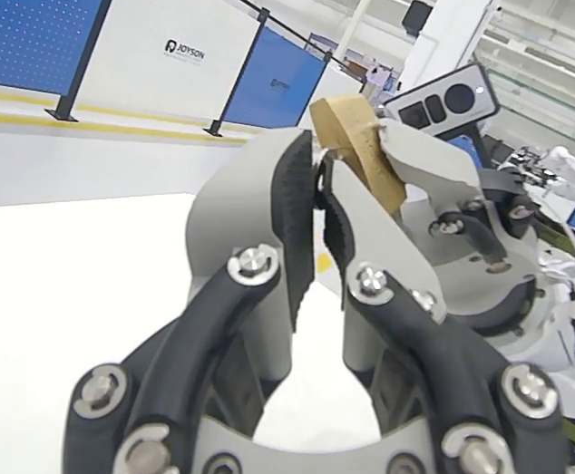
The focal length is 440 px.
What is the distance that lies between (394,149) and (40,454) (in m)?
0.316

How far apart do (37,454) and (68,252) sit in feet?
0.798

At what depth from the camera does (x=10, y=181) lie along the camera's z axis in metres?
1.681

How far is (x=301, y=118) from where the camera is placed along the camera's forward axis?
4613 millimetres

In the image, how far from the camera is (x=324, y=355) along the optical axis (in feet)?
1.856

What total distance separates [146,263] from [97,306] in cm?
10.7

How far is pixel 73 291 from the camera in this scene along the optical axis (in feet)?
1.518

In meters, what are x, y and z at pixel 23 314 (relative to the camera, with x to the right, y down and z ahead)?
(-0.231, 0.067, 0.409)

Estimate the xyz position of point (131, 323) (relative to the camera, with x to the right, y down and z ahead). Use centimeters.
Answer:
(-15.5, 8.5, 46.5)

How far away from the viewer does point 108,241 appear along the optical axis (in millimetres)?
562

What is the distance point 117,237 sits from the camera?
577 mm

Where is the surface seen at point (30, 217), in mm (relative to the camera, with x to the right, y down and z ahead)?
(-298, -23, 526)

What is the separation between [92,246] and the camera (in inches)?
21.16

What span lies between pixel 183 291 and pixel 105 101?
247.3 cm

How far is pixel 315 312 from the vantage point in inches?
25.33

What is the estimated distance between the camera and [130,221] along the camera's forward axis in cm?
62.5
